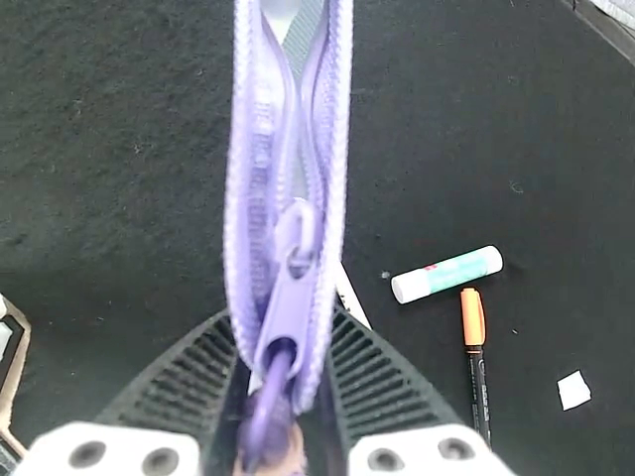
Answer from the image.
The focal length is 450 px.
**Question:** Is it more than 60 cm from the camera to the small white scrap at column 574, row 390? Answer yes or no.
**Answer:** no

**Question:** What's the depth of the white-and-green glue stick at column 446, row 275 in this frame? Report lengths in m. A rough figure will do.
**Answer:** 0.32 m

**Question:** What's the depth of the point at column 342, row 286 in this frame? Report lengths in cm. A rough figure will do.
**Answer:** 32 cm

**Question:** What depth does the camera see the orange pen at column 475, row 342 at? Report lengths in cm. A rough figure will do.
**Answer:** 32 cm

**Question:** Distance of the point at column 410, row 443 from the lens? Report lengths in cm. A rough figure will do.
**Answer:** 8 cm

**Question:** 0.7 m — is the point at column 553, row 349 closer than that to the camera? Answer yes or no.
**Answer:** yes

